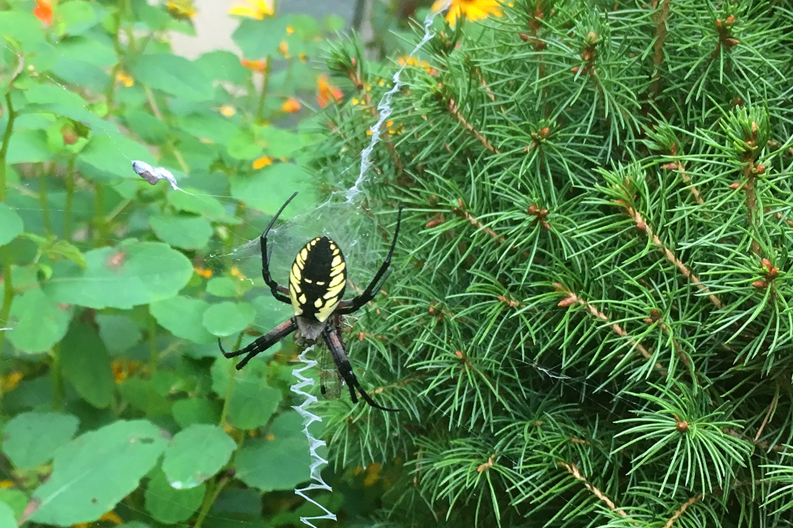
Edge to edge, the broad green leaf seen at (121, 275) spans 2.4 cm.
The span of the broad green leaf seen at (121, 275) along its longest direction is 5.9 cm.
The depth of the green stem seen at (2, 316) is 35.1 cm.
